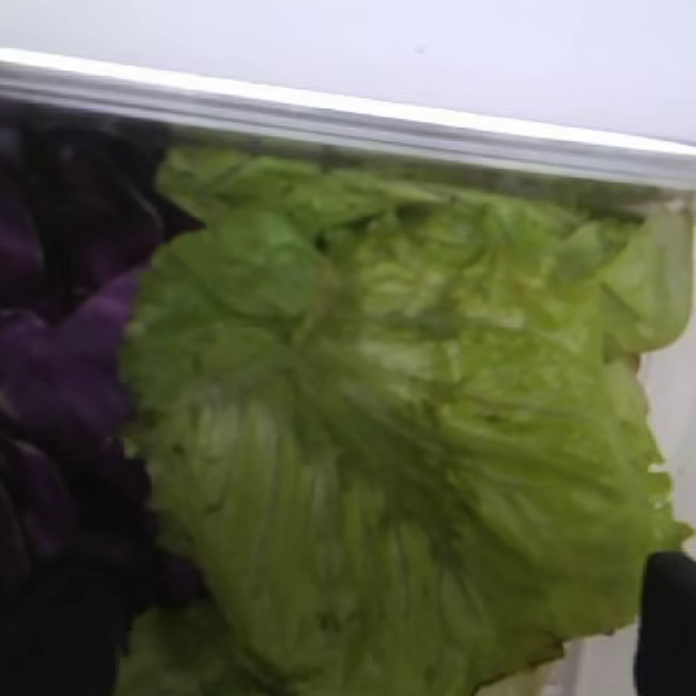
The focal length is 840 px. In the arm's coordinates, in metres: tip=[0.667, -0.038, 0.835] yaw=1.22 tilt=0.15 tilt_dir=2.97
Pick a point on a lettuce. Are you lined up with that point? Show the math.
Lettuce: pixel (393, 440)
Where the gripper would land: (379, 534)
Gap right in the picture ≈ 0.003 m
Gap up in the picture ≈ 0.019 m
Picture right, in the arm's axes = (cos(yaw), sin(yaw)) = (cos(1.22), sin(1.22)) = (0.344, 0.939)
Picture up, in the arm's axes = (-sin(yaw), cos(yaw)) = (-0.939, 0.344)
Move = gap right × picture right + gap up × picture up = 0.003 × (0.344, 0.939) + 0.019 × (-0.939, 0.344) = (-0.017, 0.009) m
Goal = tip + move = (0.667, -0.038) + (-0.017, 0.009) = (0.650, -0.029) m
Length of the move = √((-0.017)² + 0.009²) = 0.019 m
Lined up (within 0.02 m)? 0.019 < 0.02, so yes
